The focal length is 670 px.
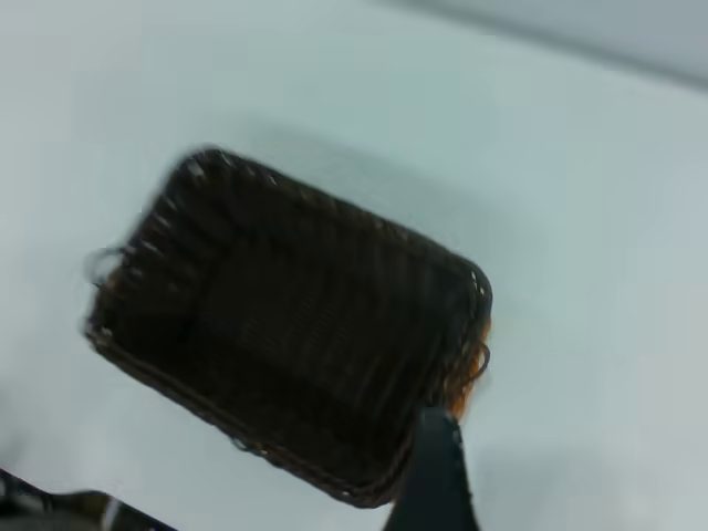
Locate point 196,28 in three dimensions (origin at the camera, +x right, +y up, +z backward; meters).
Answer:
(-0.162, 0.260, -0.725)

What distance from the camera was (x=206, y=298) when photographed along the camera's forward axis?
25.08 inches

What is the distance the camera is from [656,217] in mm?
593

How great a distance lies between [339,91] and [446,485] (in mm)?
620

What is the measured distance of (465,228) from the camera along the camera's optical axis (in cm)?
62.1

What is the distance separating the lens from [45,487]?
0.630 metres

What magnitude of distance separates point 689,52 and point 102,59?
1.932ft

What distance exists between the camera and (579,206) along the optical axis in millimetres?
608

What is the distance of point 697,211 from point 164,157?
0.508 m

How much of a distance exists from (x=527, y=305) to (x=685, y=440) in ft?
0.533

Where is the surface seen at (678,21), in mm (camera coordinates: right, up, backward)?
(284, 215, -583)

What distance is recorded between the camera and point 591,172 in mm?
613

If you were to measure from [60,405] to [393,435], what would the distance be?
323 mm

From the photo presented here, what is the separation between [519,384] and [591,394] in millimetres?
58

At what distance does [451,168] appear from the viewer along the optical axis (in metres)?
0.638

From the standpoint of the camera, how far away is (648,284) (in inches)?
22.86

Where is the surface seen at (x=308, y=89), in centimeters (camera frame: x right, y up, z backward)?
(-4.1, 18.5, -68.5)

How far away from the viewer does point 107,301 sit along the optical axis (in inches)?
21.68
